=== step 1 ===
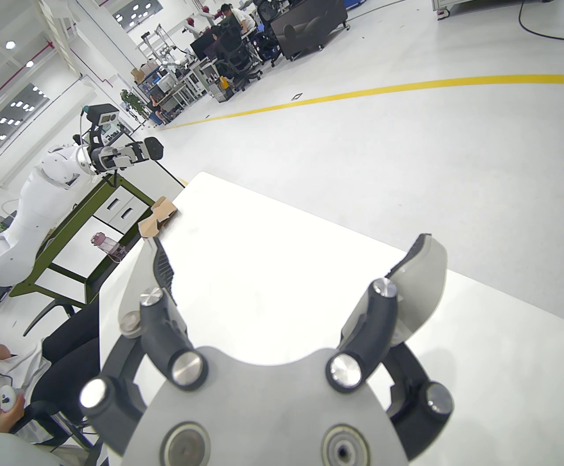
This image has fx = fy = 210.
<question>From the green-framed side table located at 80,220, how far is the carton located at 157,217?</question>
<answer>Around 519 mm, point to point.</answer>
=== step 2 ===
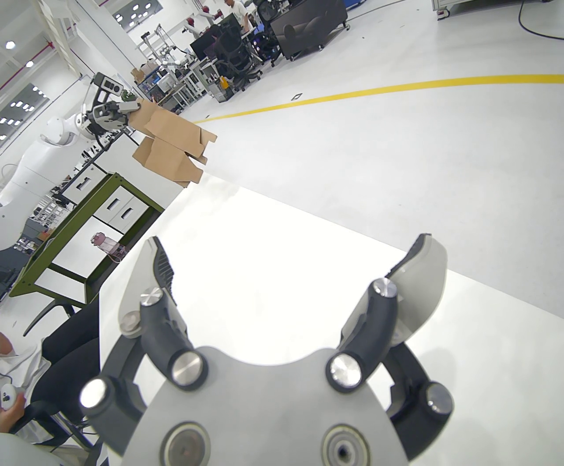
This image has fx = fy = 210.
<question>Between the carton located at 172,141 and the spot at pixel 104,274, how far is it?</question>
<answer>Best guess: 1005 mm.</answer>
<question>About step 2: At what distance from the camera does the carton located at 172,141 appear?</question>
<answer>Approximately 510 mm.</answer>
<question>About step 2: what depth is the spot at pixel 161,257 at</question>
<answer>104 mm.</answer>
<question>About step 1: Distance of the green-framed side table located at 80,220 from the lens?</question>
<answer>About 882 mm from the camera.</answer>
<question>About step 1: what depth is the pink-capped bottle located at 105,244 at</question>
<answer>That's 1016 mm.</answer>
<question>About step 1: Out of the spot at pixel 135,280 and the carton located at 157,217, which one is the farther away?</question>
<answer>I think the carton located at 157,217.</answer>
